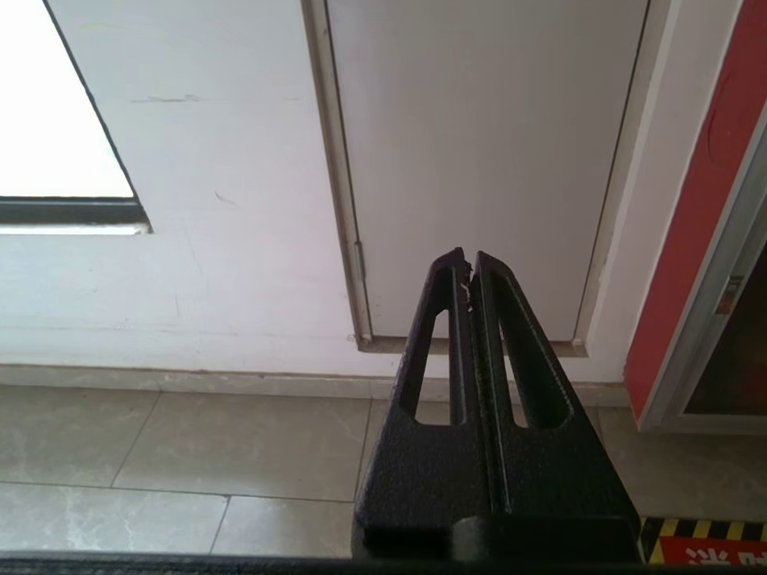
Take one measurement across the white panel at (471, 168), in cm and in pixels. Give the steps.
True size ~ 49.6 cm
Edges: (350, 168), (611, 168)
Size in the image = 611 - 350 = 261 px
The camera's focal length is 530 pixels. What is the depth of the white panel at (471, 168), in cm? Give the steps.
Depth = focal length * true size / size in the image = 530 * 49.6 / 261 = 100.7 cm
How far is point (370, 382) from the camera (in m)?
1.41
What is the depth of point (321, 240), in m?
1.11
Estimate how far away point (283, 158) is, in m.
0.99
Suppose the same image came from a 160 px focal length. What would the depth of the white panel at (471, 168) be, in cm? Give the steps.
Depth = focal length * true size / size in the image = 160 * 49.6 / 261 = 30.4 cm
